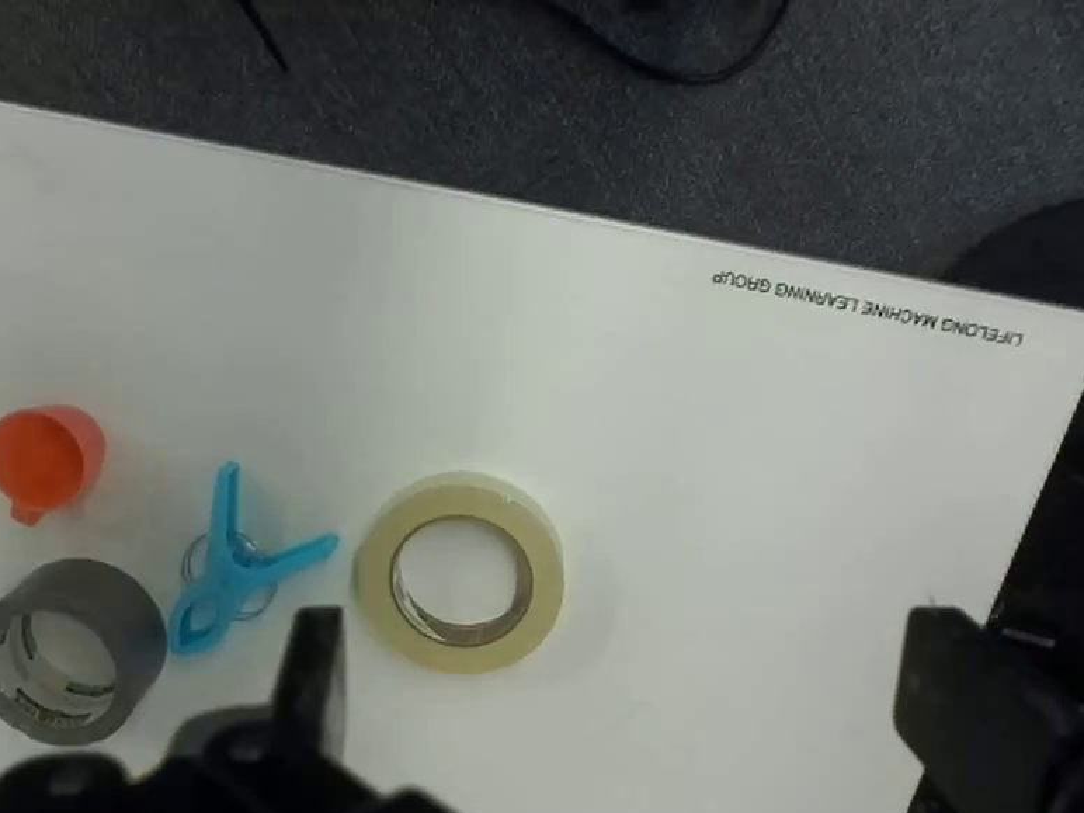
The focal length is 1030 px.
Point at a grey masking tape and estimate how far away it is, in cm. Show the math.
Location: (68, 706)
Edges: (32, 573), (108, 735)
Span in the image = √((108 - 32)² + (735 - 573)²) = 179 px
True span ≈ 10.6 cm
Distance = focal length × true span / span in the image = 1030 × 10.6 / 179 = 61.0 cm
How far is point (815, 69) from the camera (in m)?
1.214
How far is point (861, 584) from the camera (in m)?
0.590
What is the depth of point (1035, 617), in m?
1.214
